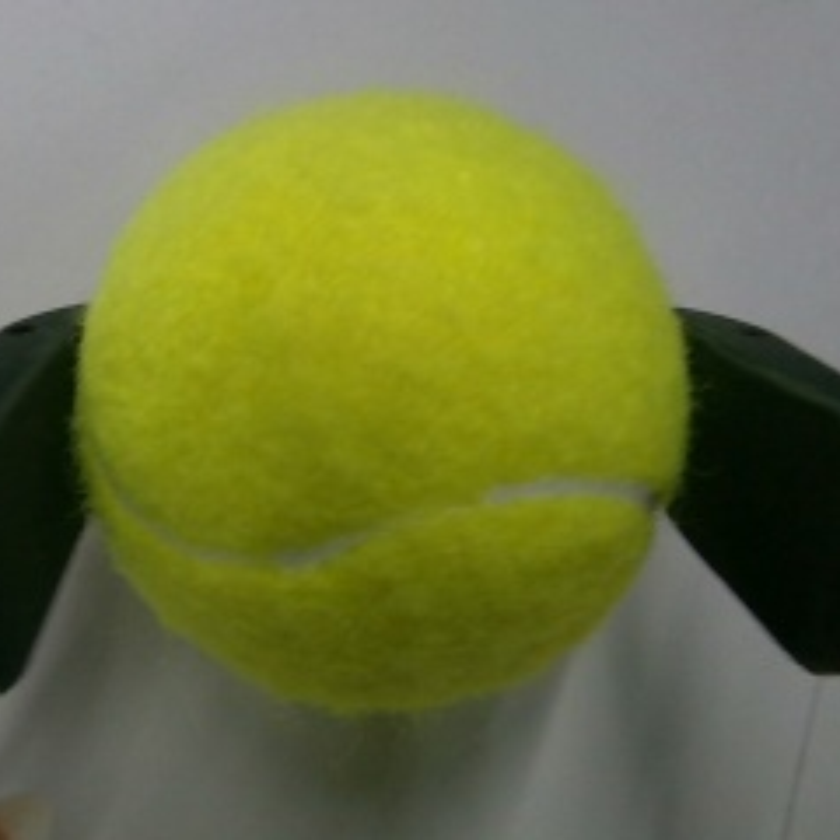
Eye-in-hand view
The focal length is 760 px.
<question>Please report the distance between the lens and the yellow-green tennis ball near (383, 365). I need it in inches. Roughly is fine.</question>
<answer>2</answer>
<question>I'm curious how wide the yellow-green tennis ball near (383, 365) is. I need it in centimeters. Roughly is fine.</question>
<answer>5</answer>
